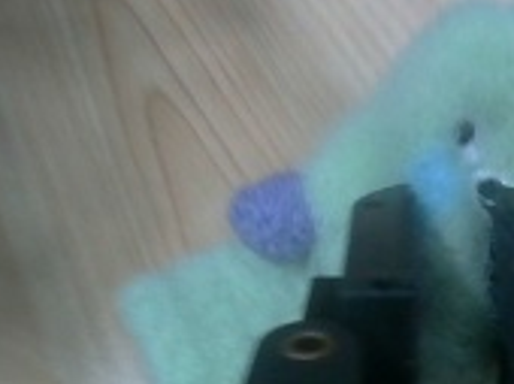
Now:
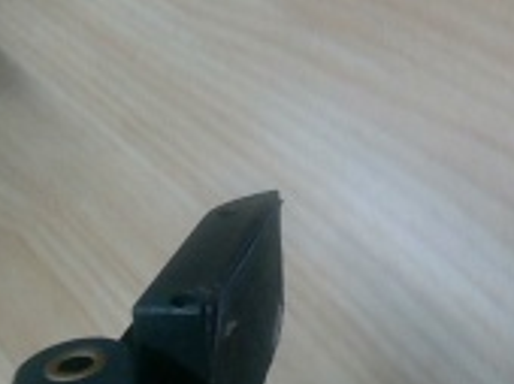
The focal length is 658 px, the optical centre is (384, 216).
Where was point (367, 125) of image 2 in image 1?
out of view
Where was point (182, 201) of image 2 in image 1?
out of view
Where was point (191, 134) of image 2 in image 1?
out of view
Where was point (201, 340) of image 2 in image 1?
on the gripper
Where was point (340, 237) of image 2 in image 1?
out of view
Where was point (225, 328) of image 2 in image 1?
on the gripper
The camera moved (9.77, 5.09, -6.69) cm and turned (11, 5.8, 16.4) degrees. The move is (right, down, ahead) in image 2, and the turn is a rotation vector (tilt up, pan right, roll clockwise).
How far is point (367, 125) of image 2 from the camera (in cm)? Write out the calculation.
Same point in image 1: out of view, so can't triangulate
Estimated depth: about 20.9 cm
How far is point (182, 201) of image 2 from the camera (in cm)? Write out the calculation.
Same point in image 1: out of view, so can't triangulate
Estimated depth: about 20.1 cm
